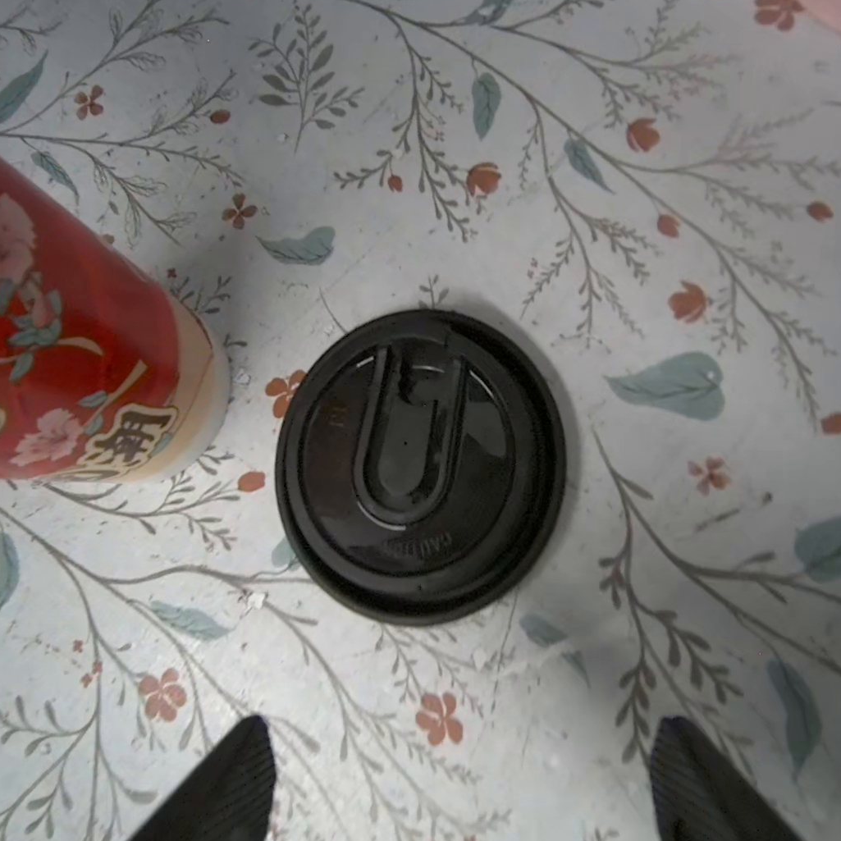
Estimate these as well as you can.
Q1. Needed: the hand-frame displacement taking the fingertips to the black lid at (421, 466).
A1. Left 1 cm, up 1 cm and forward 7 cm

